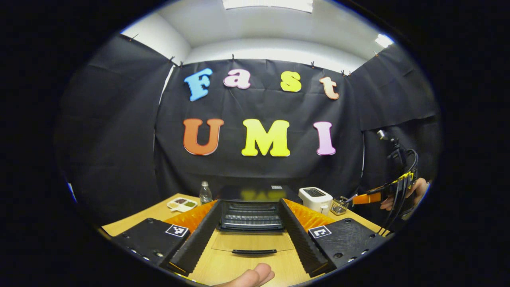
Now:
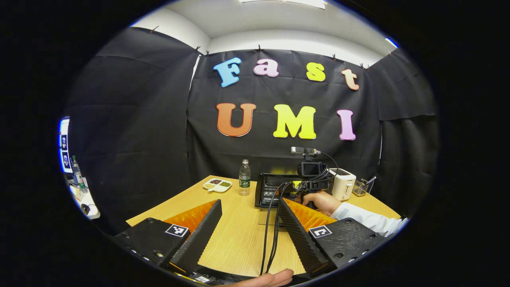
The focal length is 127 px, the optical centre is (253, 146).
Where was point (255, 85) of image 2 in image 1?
[225, 98]
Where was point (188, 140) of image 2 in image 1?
[156, 157]
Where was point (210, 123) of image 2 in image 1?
[177, 140]
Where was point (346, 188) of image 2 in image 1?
[321, 210]
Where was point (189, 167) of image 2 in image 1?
[158, 184]
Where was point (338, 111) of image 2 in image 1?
[314, 124]
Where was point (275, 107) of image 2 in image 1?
[245, 122]
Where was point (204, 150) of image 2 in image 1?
[171, 168]
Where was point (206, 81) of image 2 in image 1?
[176, 95]
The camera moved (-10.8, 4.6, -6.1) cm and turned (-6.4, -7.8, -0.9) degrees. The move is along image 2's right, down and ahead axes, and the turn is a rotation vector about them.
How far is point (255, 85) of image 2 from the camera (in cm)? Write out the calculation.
Match in image 1: (225, 98)
Lens distortion: too large to triangulate
Depth ≈ 90.5 cm
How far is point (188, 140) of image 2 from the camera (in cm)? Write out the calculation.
Match in image 1: (156, 157)
Lens distortion: too large to triangulate
Depth ≈ 91.0 cm
